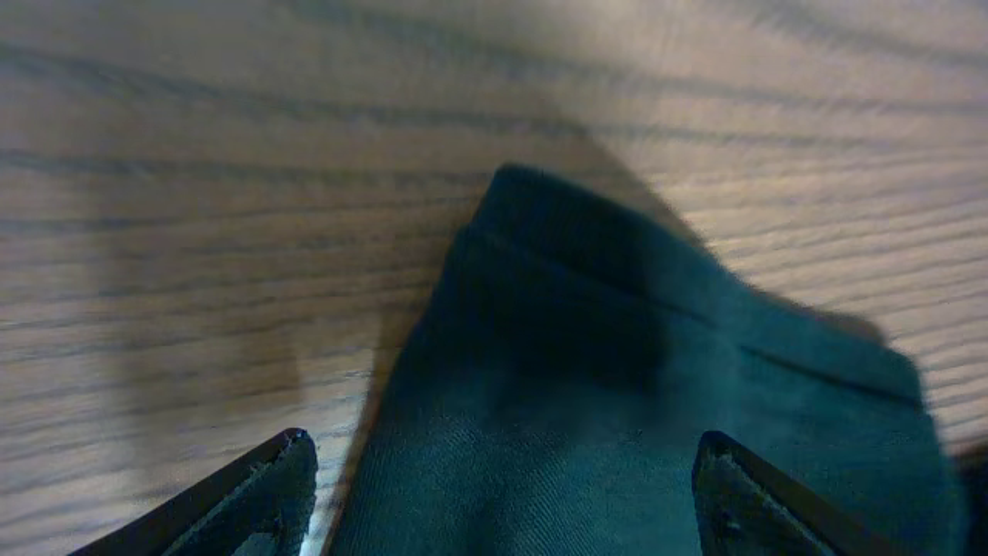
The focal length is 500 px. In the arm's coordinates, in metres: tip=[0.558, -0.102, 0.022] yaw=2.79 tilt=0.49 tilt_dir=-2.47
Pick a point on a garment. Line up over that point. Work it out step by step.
Garment: at (595, 348)
Spot straight below the gripper: (469, 420)
Error right in the image ≈ 0.031 m
Error up in the image ≈ 0.015 m
Image right, in the arm's axes = (cos(yaw), sin(yaw)) = (cos(2.79), sin(2.79)) = (-0.939, 0.344)
Image up, in the arm's axes = (-sin(yaw), cos(yaw)) = (-0.344, -0.939)
Move = error right · image right + error up · image up = 0.031 · (-0.939, 0.344) + 0.015 · (-0.344, -0.939) = (-0.034, -0.003) m
Goal = tip + move = (0.558, -0.102) + (-0.034, -0.003) = (0.524, -0.105) m
Length of the move = √((-0.034)² + (-0.003)²) = 0.034 m
Lined up to begin with (within 0.02 m)? 0.034 ≥ 0.02, so no
